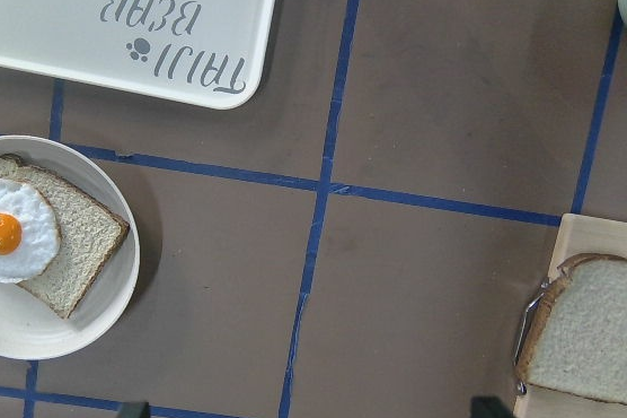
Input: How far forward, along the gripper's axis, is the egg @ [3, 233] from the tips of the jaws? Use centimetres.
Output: Depth-wise, along the approach, the egg @ [3, 233] lies in front of the fingers by 28.7 cm.
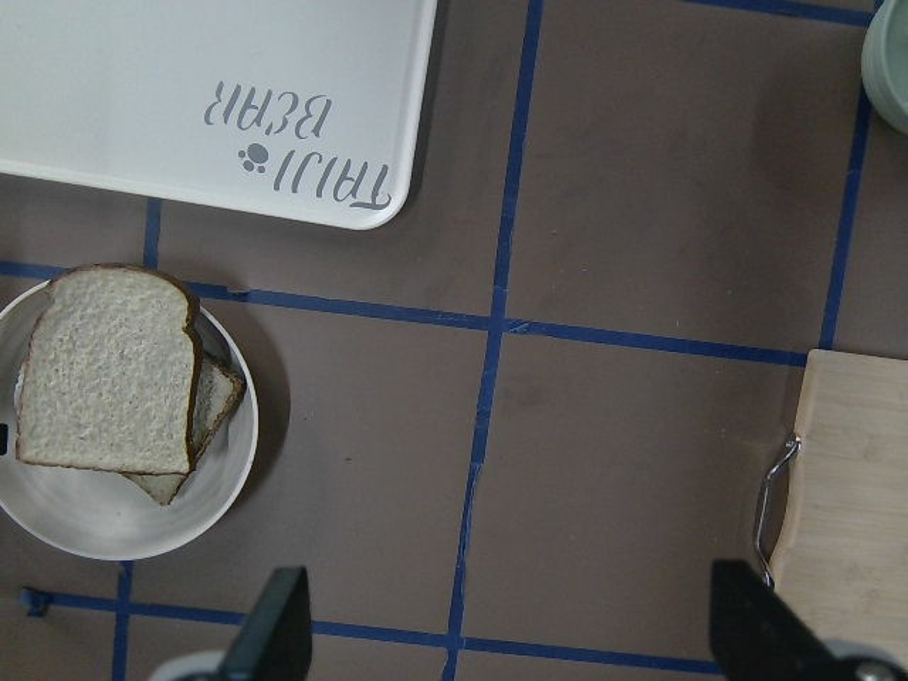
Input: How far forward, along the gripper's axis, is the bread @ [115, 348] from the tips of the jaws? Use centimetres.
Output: Depth-wise, along the approach, the bread @ [115, 348] lies in front of the fingers by 27.0 cm.
